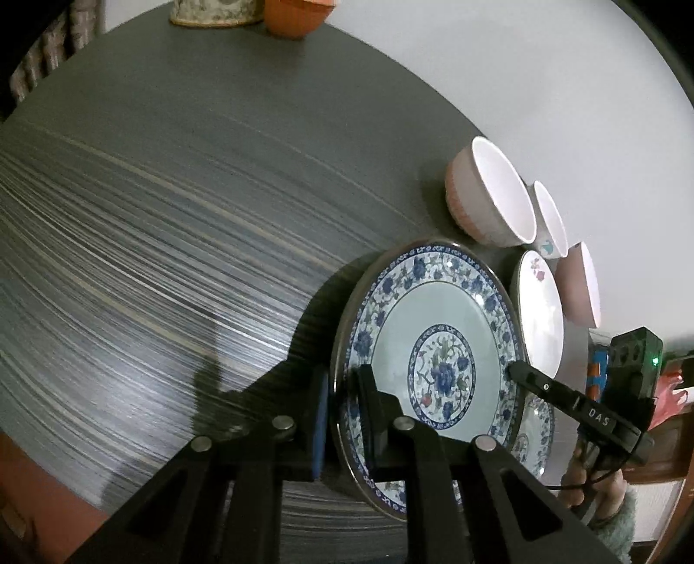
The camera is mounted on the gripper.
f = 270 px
How much depth separates the point at 153,269 from the point at 349,132 (centimeters)? Number only.
9.3
Depth of the point at 382,457 from the viewer (centimeters)? Number only.
7.0
What is the depth value of the point at 522,350 (centimeters)? Number only.
21.1
What's the as-the-crow-flies distance from the point at 382,457 to the point at 468,161 (centimeters)? Number only.
23.7
does the point at 468,161 sit closer to the lens than the point at 286,515 does
Return a boolean.
false
How much distance separates the camera from the point at 259,434 (centimeters)? Number only.
7.1
Any idea how far the point at 349,132 is from the point at 286,515 (centimeters)? Number only.
31.3
Can you estimate how far the point at 153,269 is from the point at 522,350 (centimeters)? Number only.
30.0
